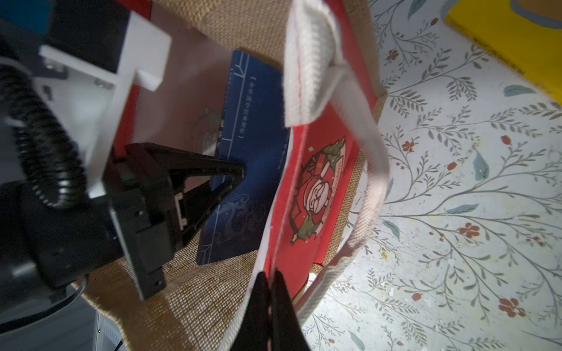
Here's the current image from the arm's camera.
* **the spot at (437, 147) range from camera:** 235 mm
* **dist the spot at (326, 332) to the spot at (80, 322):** 719 mm
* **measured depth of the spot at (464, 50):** 226 mm
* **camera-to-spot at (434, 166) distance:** 236 mm
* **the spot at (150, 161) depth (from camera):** 124 mm
